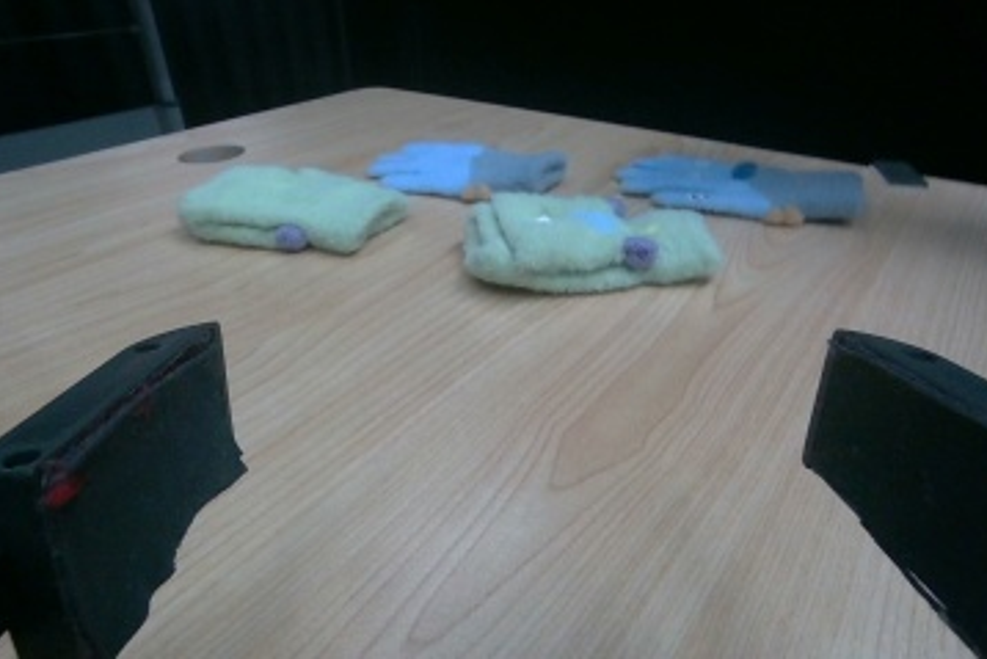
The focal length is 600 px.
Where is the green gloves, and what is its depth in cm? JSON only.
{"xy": [591, 241], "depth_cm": 26.2}
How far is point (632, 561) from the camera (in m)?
0.152
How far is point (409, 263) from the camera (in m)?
0.296
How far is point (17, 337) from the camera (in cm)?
24.6
